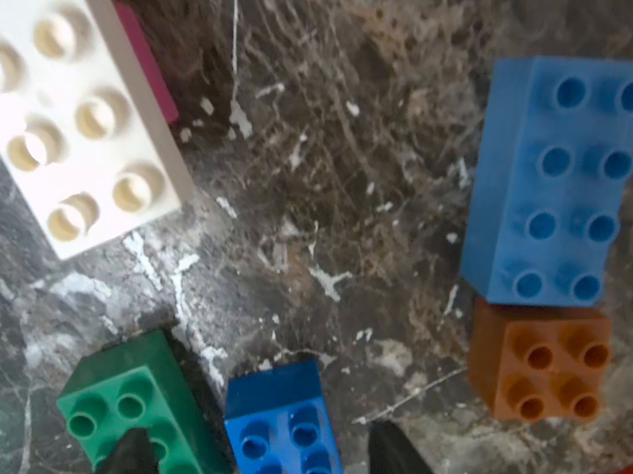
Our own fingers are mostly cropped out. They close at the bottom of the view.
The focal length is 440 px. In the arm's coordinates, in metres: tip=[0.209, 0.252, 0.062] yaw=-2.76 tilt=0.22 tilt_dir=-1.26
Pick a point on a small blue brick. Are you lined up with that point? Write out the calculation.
Small blue brick: at (287, 454)
Spot straight below the gripper: (260, 320)
Error right in the picture ≈ 0.009 m
Error up in the picture ≈ -0.033 m
Picture right, in the arm's axes = (cos(yaw), sin(yaw)) = (cos(-2.76), sin(-2.76)) = (-0.928, -0.372)
Picture up, in the arm's axes = (-sin(yaw), cos(yaw)) = (0.372, -0.928)
Move = error right × picture right + error up × picture up = 0.009 × (-0.928, -0.372) + (-0.033) × (0.372, -0.928) = (-0.021, 0.027) m
Target = tip + move = (0.209, 0.252) + (-0.021, 0.027) = (0.188, 0.279) m
Distance to move = √((-0.021)² + 0.027²) = 0.034 m
Lined up (within 0.02 m)? 0.034 ≥ 0.02, so no
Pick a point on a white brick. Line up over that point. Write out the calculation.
White brick: at (43, 75)
Spot straight below the gripper: (260, 320)
Error right in the picture ≈ -0.046 m
Error up in the picture ≈ 0.074 m
Picture right, in the arm's axes = (cos(yaw), sin(yaw)) = (cos(-2.76), sin(-2.76)) = (-0.928, -0.372)
Picture up, in the arm's axes = (-sin(yaw), cos(yaw)) = (0.372, -0.928)
Move = error right × picture right + error up × picture up = -0.046 × (-0.928, -0.372) + 0.074 × (0.372, -0.928) = (0.070, -0.052) m
Target = tip + move = (0.209, 0.252) + (0.070, -0.052) = (0.279, 0.200) m
Distance to move = √(0.070² + (-0.052)²) = 0.087 m
Lined up before moving (within 0.02 m)? 0.087 ≥ 0.02, so no
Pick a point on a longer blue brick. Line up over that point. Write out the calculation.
Longer blue brick: at (551, 178)
Spot straight below the gripper: (260, 320)
Error right in the picture ≈ 0.073 m
Error up in the picture ≈ 0.051 m
Picture right, in the arm's axes = (cos(yaw), sin(yaw)) = (cos(-2.76), sin(-2.76)) = (-0.928, -0.372)
Picture up, in the arm's axes = (-sin(yaw), cos(yaw)) = (0.372, -0.928)
Move = error right × picture right + error up × picture up = 0.073 × (-0.928, -0.372) + 0.051 × (0.372, -0.928) = (-0.049, -0.074) m
Target = tip + move = (0.209, 0.252) + (-0.049, -0.074) = (0.160, 0.178) m
Distance to move = √((-0.049)² + (-0.074)²) = 0.089 m
Lined up before moving (within 0.02 m)? 0.089 ≥ 0.02, so no
